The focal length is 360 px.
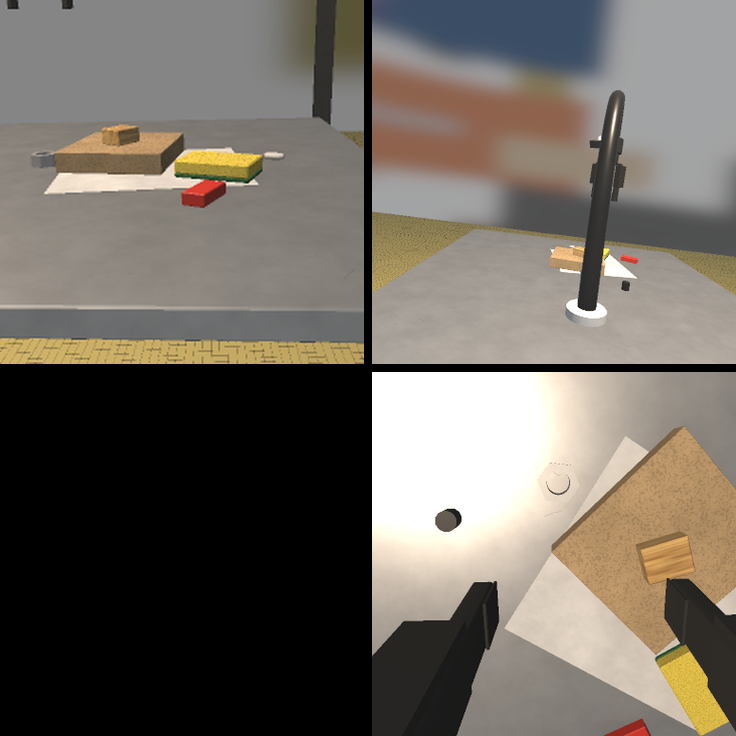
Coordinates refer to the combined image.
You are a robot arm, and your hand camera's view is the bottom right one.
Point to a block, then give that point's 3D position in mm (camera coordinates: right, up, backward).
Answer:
(666, 557), at (111, -3, -354)

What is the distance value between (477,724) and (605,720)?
0.165m

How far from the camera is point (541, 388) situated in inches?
14.56

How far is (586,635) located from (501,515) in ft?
0.577

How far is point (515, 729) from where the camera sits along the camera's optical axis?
1.552ft

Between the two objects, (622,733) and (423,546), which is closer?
(423,546)

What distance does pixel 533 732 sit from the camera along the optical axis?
475mm

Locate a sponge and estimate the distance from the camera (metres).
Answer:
(691, 688), 0.430 metres

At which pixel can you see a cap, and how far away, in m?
(447, 520), 0.381 m

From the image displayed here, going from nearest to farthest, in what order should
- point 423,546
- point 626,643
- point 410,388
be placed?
point 410,388 → point 423,546 → point 626,643

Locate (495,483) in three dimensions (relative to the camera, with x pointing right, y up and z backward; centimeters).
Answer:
(-6.2, 7.5, -39.4)

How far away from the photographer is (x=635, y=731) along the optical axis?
456 millimetres

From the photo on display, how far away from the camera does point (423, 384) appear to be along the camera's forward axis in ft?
1.210

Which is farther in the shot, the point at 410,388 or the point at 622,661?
the point at 622,661

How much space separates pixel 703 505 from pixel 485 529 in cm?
23.3

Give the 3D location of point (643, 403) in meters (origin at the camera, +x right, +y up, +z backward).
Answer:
(0.093, 0.156, -0.374)

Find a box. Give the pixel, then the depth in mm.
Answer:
(657, 511), 368 mm

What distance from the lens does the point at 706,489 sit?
1.191 feet

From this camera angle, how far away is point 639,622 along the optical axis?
400 millimetres

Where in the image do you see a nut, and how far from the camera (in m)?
[561,495], 0.377 m

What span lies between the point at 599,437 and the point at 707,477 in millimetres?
118

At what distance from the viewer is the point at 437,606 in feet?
1.408
